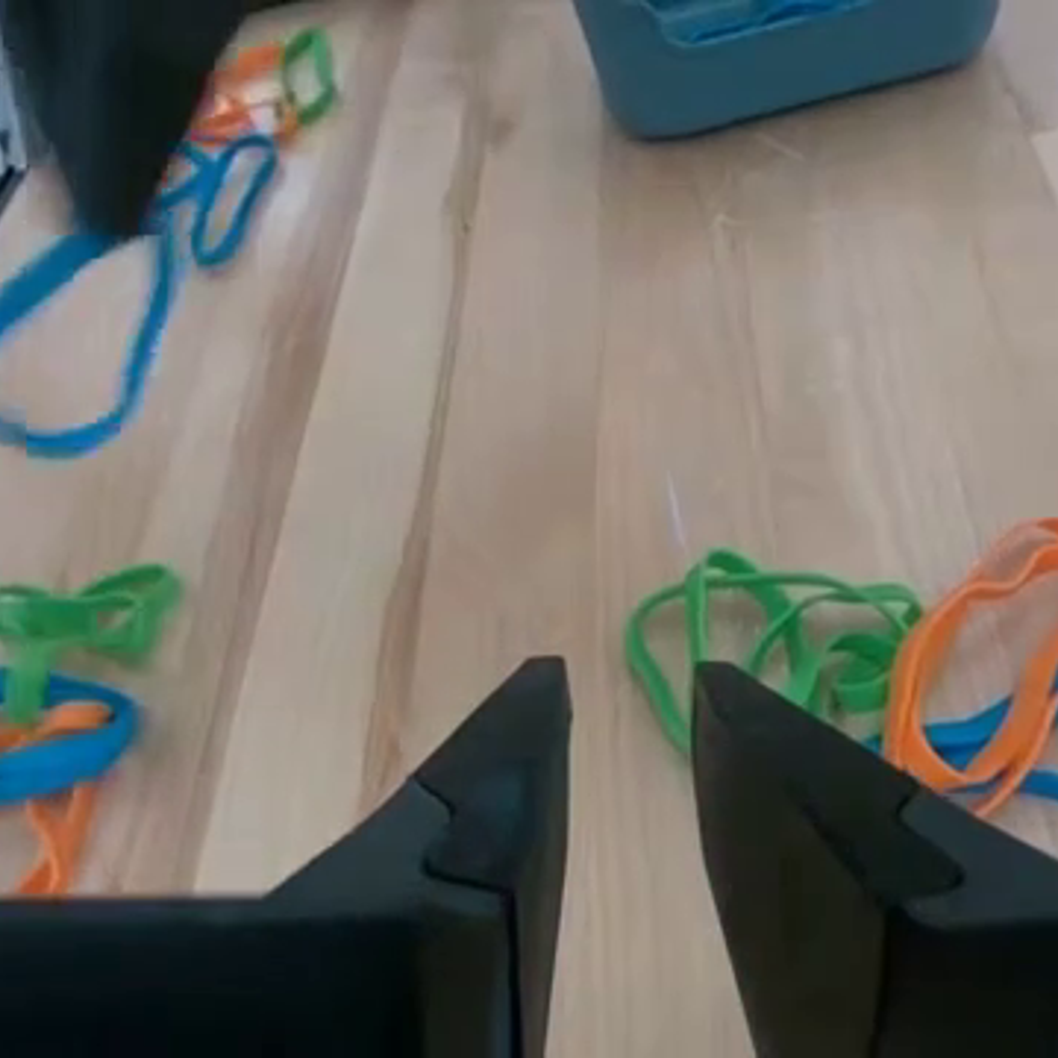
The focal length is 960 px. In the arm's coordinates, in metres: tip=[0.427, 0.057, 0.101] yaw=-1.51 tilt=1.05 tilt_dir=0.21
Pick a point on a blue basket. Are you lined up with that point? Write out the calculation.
Blue basket: at (709, 63)
Going straight down, the gripper lands at: (736, 941)
Error right in the image ≈ 0.028 m (measured in the arm's xy plane; from this camera angle, the point appears left of the landing spot)
Error up in the image ≈ 0.263 m
Image right, in the arm's axes = (cos(yaw), sin(yaw)) = (cos(-1.51), sin(-1.51)) = (0.061, -0.998)
Image up, in the arm's axes = (-sin(yaw), cos(yaw)) = (0.998, 0.061)
Move = error right × image right + error up × image up = 0.028 × (0.061, -0.998) + 0.263 × (0.998, 0.061) = (0.264, -0.012) m
New position = tip + move = (0.427, 0.057) + (0.264, -0.012) = (0.691, 0.045) m
Length of the move = √(0.264² + (-0.012)²) = 0.264 m
Lined up (within 0.02 m)? 0.264 ≥ 0.02, so no
